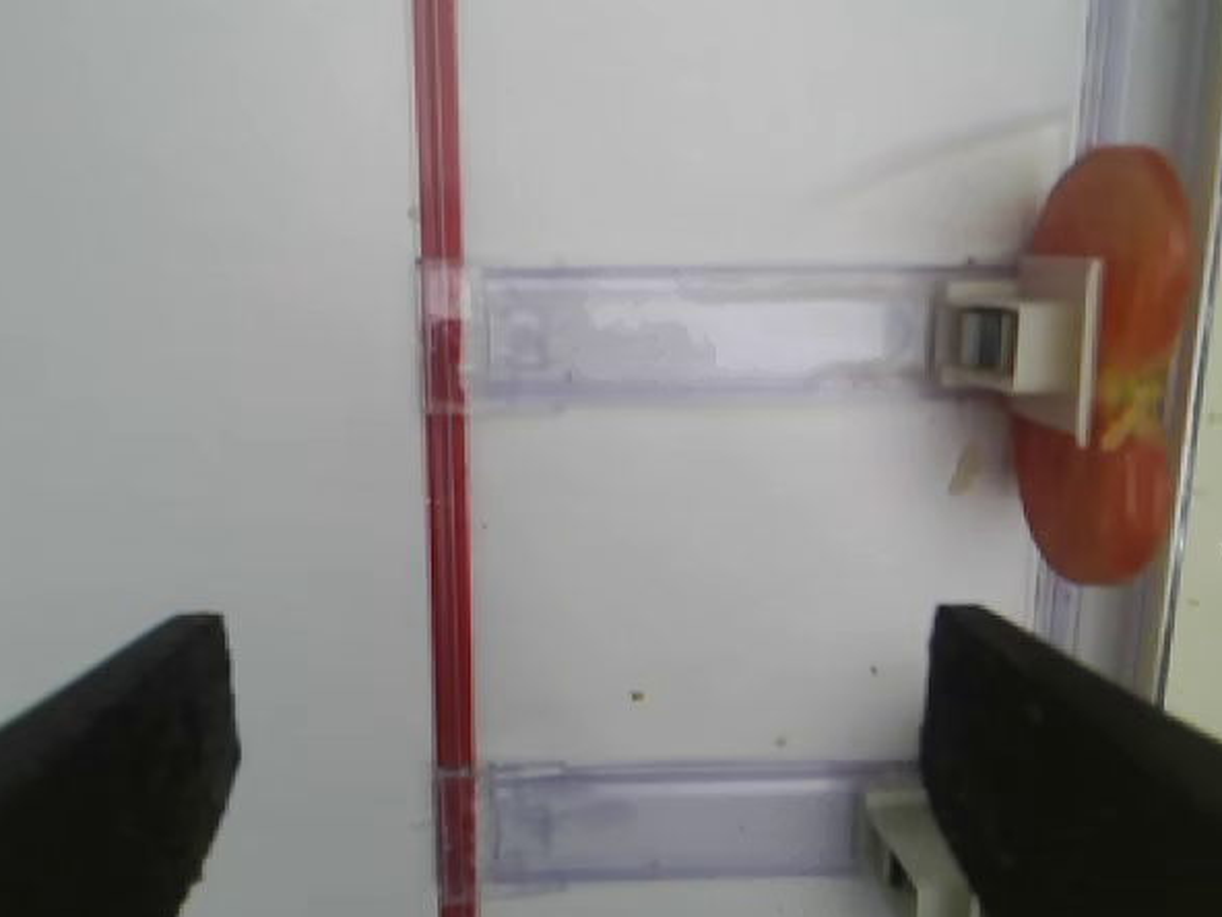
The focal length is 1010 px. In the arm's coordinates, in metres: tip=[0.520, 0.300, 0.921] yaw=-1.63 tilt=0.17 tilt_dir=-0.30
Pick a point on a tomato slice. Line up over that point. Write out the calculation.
Tomato slice: at (1097, 500)
Going straight down, the gripper lands at: (549, 437)
Offset right in the image ≈ 0.115 m
Offset up in the image ≈ -0.004 m
Image right, in the arm's axes = (cos(yaw), sin(yaw)) = (cos(-1.63), sin(-1.63)) = (-0.059, -0.998)
Image up, in the arm's axes = (-sin(yaw), cos(yaw)) = (0.998, -0.059)
Move = offset right * image right + offset up * image up = 0.115 * (-0.059, -0.998) + (-0.004) * (0.998, -0.059) = (-0.011, -0.115) m
Goal = tip + move = (0.520, 0.300) + (-0.011, -0.115) = (0.509, 0.185) m
Length of the move = sqrt((-0.011)^2 + (-0.115)^2) = 0.116 m
Lined up before moving (within 0.02 m)? 0.116 >= 0.02, so no
